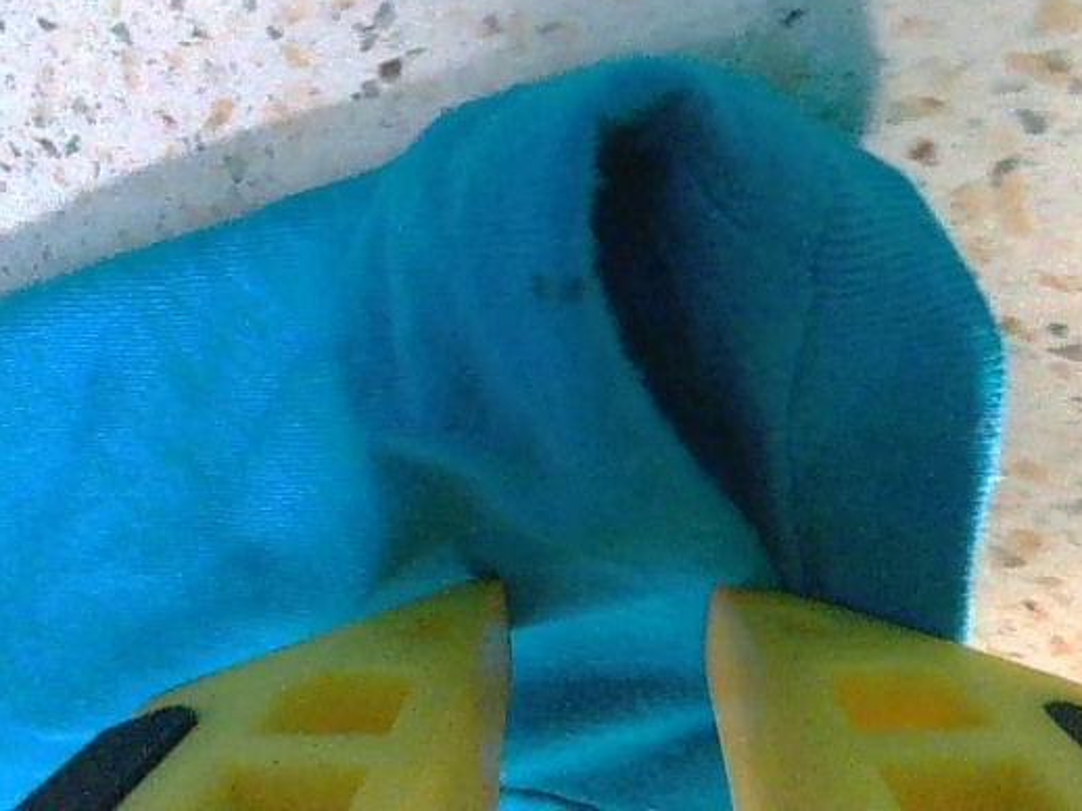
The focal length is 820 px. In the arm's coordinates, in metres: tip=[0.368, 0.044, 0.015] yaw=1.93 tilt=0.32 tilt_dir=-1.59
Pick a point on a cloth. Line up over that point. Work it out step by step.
Cloth: pixel (633, 345)
Where the gripper would land: (615, 620)
Error right in the picture ≈ 0.003 m
Error up in the picture ≈ 0.034 m
Picture right, in the arm's axes = (cos(yaw), sin(yaw)) = (cos(1.93), sin(1.93)) = (-0.352, 0.936)
Picture up, in the arm's axes = (-sin(yaw), cos(yaw)) = (-0.936, -0.352)
Move = error right × picture right + error up × picture up = 0.003 × (-0.352, 0.936) + 0.034 × (-0.936, -0.352) = (-0.033, -0.009) m
Target = tip + move = (0.368, 0.044) + (-0.033, -0.009) = (0.335, 0.035) m
Distance to move = √((-0.033)² + (-0.009)²) = 0.034 m
Lined up before moving (within 0.02 m)? 0.034 ≥ 0.02, so no
